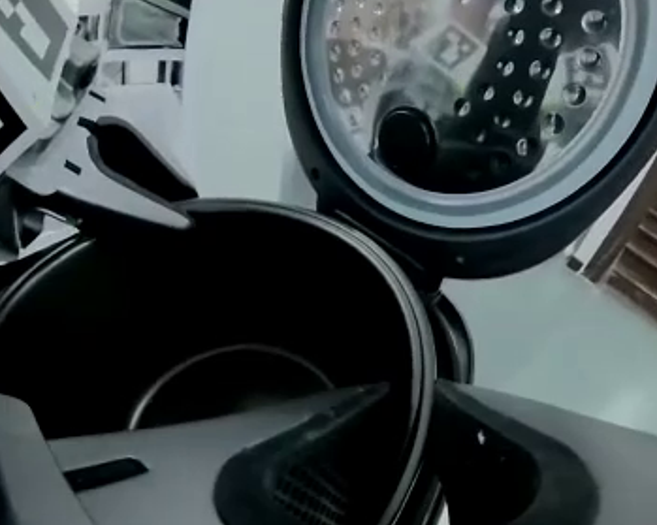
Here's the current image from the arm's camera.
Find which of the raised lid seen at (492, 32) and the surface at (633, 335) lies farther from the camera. The surface at (633, 335).
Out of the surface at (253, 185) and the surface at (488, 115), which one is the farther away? The surface at (253, 185).
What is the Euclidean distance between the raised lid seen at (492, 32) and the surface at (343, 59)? 10.9 cm.
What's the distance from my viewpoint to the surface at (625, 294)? 126.6 cm.
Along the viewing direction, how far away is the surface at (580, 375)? 94.9 cm.
